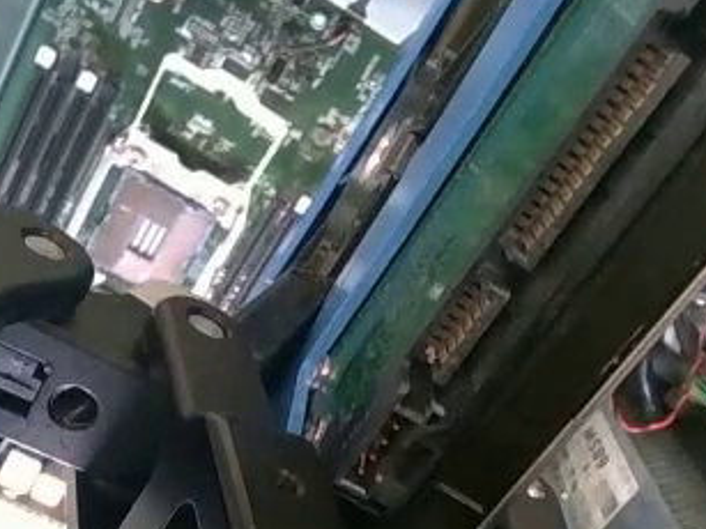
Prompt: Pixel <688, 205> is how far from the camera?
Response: 9.3 centimetres

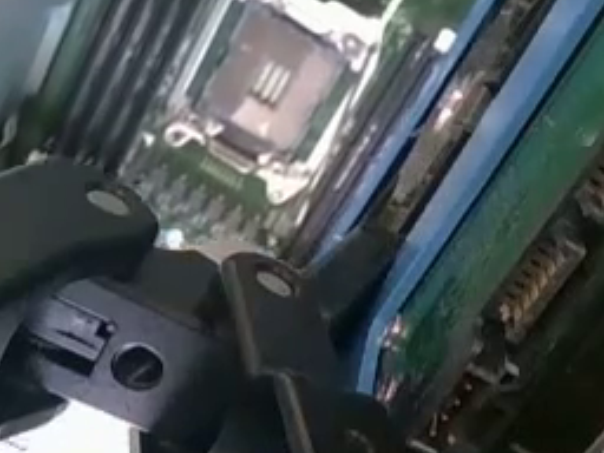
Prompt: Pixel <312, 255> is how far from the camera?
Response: 47.8 centimetres

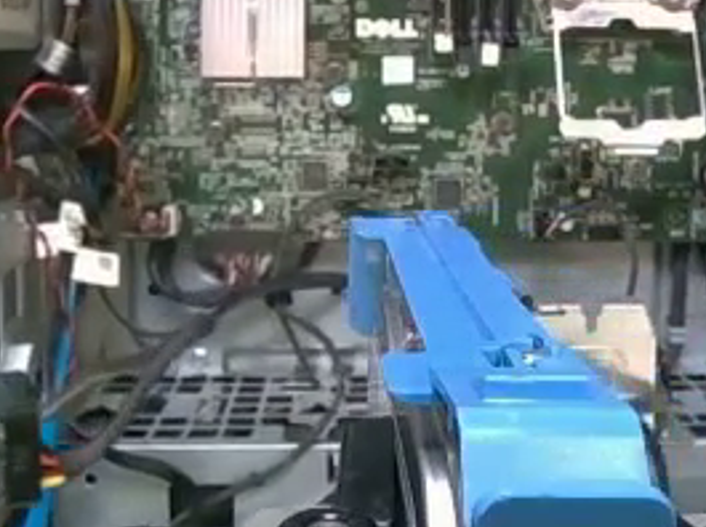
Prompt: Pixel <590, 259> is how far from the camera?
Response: 47.8 centimetres

